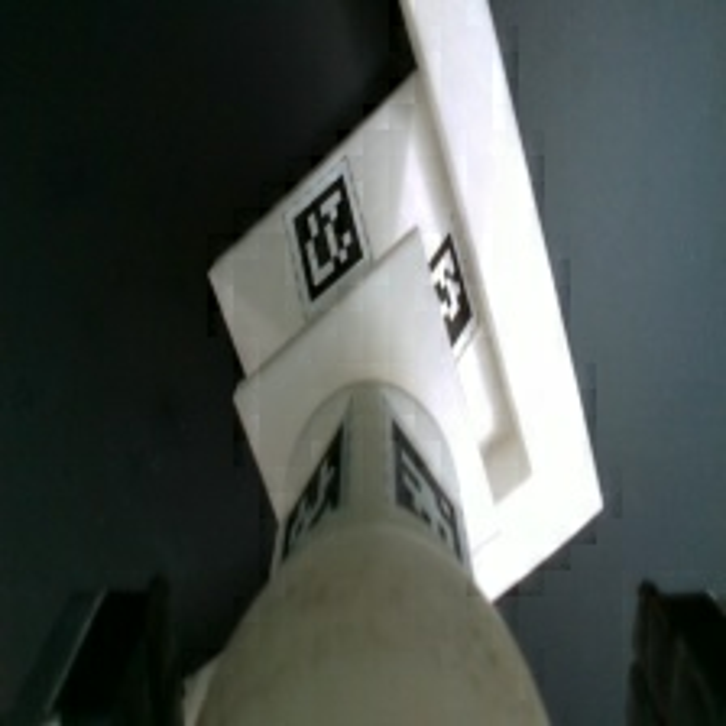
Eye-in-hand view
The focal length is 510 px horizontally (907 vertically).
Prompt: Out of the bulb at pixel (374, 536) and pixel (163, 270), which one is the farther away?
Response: pixel (163, 270)

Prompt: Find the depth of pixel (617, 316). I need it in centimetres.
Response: 20.2 centimeters

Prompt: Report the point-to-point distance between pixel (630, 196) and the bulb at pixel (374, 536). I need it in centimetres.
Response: 15.8 centimeters

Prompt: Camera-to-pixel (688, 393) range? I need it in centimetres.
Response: 20.9 centimeters

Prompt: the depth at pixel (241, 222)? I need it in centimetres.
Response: 19.0 centimeters

